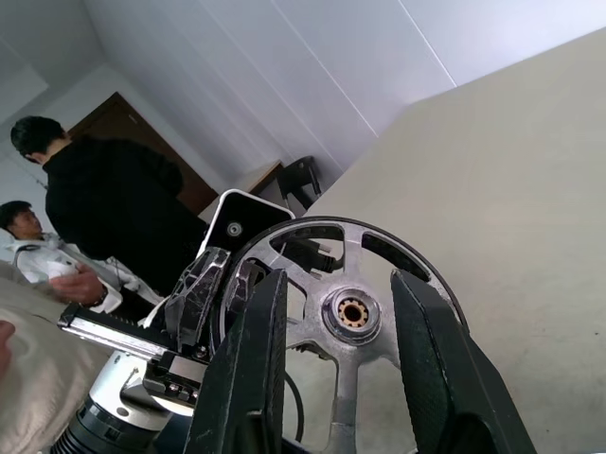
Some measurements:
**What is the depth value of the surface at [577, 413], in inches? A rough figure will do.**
approximately 8 inches

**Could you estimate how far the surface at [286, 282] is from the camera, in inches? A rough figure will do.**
approximately 4 inches

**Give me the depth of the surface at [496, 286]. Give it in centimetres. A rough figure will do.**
approximately 30 centimetres

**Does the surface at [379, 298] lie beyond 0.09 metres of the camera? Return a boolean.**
true

